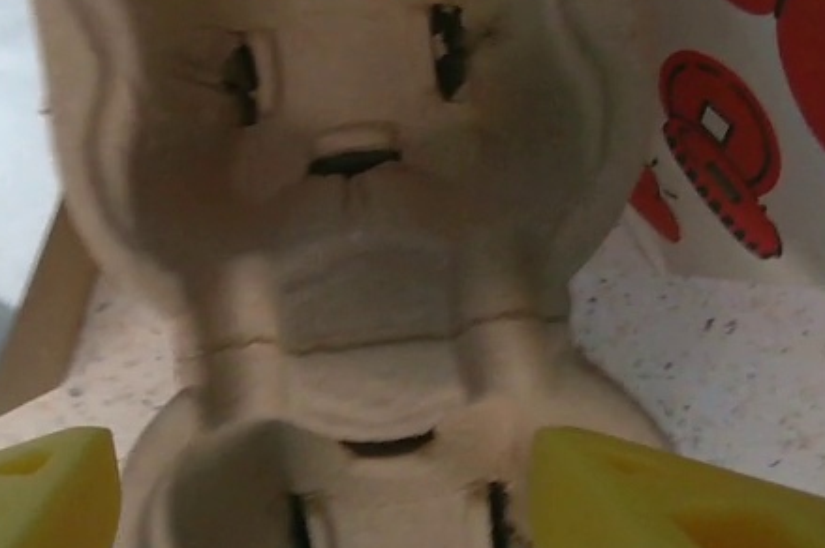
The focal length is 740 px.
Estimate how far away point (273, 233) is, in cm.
14.9
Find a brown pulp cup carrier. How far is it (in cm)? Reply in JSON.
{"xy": [342, 17], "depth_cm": 17.6}
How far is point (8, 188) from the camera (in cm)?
20.3
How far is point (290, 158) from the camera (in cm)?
17.0
